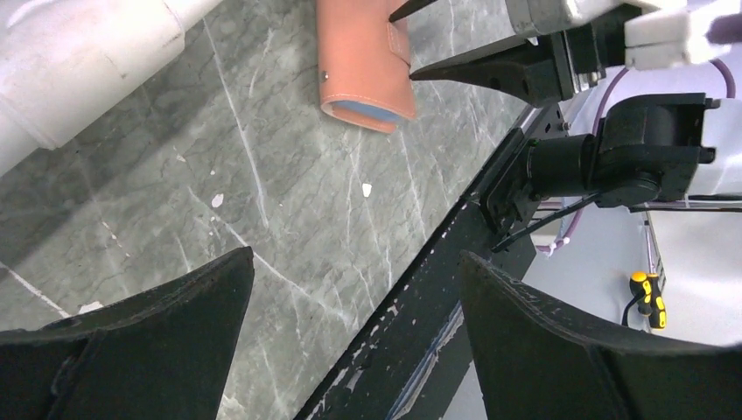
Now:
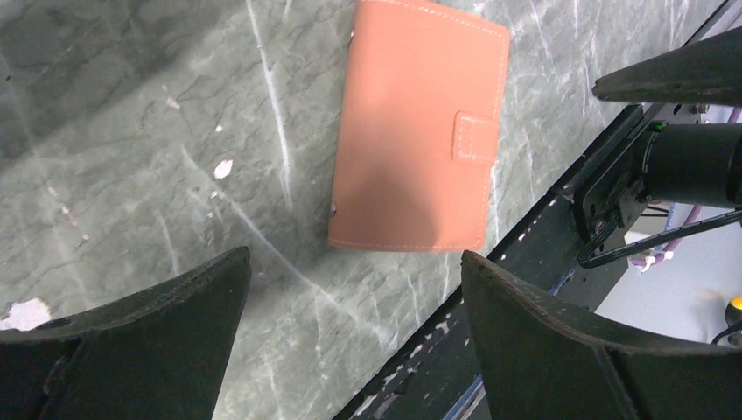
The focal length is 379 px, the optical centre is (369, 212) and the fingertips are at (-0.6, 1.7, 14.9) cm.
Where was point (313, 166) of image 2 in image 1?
[280, 194]
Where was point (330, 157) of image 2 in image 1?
[291, 186]
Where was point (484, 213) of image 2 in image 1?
[411, 217]
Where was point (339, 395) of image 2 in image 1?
[318, 369]
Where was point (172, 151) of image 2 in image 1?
[182, 191]
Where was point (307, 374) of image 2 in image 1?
[292, 352]
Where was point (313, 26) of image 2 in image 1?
[270, 98]
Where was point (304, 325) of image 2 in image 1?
[286, 313]
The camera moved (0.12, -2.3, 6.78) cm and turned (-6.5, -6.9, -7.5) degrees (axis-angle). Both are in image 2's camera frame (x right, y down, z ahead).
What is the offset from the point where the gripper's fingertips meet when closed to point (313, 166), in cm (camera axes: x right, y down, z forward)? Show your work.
In image 1: (280, 194)
Lens distortion: small
Without the rotation = (280, 194) rotated by (6.5, 6.9, 7.5) degrees = (332, 143)
Shift in y = 143 − 166 = -23 px
Pixels from centre = 143 − 212 = -69 px
Depth = (focal length × move down − pixels from centre × move ahead) / shift = (379 × (-2.3) − (-69) × 6.78) / (-23) = (-871.7 − (-467.82)) / (-23) = -403.88 / (-23) = 17.6 cm
Right of the camera = (x − centre x) × depth / focal length = (313 − 369) × 17.6 / 379 = -2.6 cm
Down from the camera = (y − centre y) × depth / focal length = (166 − 212) × 17.6 / 379 = -2.1 cm
Offset = (right, down, depth) − fingertips = (-2.6, -2.1, 17.6) − (-0.6, 1.7, 14.9) = (-2.0, -3.8, 2.7) cm
If I closed now, would that point be between the fingertips? no
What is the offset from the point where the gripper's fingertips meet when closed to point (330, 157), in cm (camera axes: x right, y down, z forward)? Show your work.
In image 1: (291, 186)
Lens distortion: small
Without the rotation = (291, 186) rotated by (6.5, 6.9, 7.5) degrees = (344, 136)
Shift in y = 136 − 157 = -21 px
Pixels from centre = 136 − 212 = -76 px
Depth = (focal length × move down − pixels from centre × move ahead) / shift = (379 × (-2.3) − (-76) × 6.78) / (-21) = (-871.7 − (-515.28)) / (-21) = -356.42 / (-21) = 17.0 cm
Right of the camera = (x − centre x) × depth / focal length = (330 − 369) × 17.0 / 379 = -1.7 cm
Down from the camera = (y − centre y) × depth / focal length = (157 − 212) × 17.0 / 379 = -2.5 cm
Offset = (right, down, depth) − fingertips = (-1.7, -2.5, 17.0) − (-0.6, 1.7, 14.9) = (-1.1, -4.2, 2.1) cm
If I closed now, would that point be between the fingertips? no
